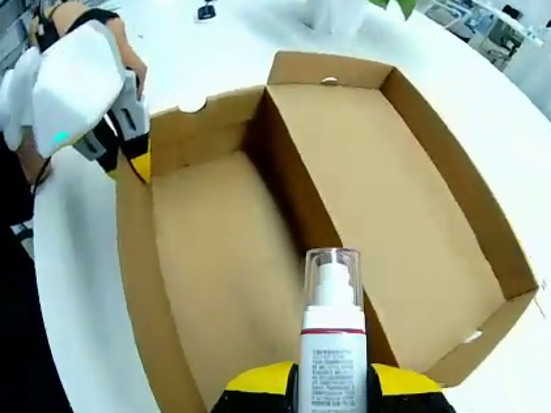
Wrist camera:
Give me the depth of the spot at (313, 353).
Answer: 9.4 centimetres
Judging from the image, how far is the spot at (313, 353) from the spot at (289, 67)?
Answer: 26.1 centimetres
Depth-wise, the spot at (381, 21) or the spot at (270, 110): which comes first?
Answer: the spot at (270, 110)
Give me the range from the camera to the spot at (414, 375).
Answer: 7.6 centimetres
In this image, is the spot at (289, 67) over 50 centimetres away from the camera?
Answer: no
Say whether the spot at (355, 153) sits closer to the lens than the spot at (268, 234) does.
Answer: yes
